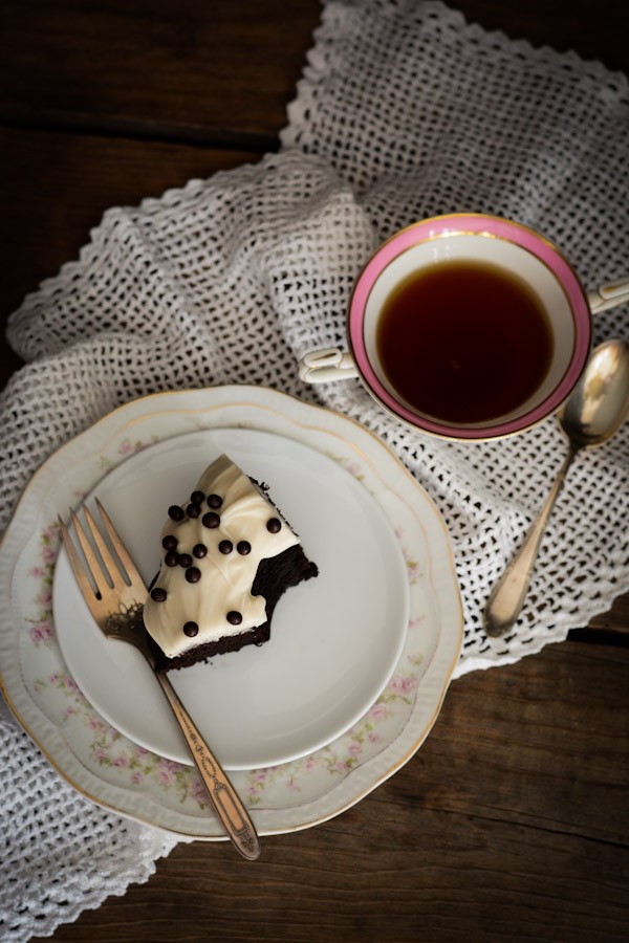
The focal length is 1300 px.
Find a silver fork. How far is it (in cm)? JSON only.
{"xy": [128, 626], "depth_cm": 56.9}
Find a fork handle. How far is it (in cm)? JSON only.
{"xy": [214, 779], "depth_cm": 55.5}
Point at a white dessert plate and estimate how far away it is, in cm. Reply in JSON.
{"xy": [307, 617], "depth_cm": 57.9}
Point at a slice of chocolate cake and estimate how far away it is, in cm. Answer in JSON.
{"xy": [221, 570], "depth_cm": 55.0}
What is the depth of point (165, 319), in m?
0.621
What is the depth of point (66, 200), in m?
0.647
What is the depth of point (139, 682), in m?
0.567
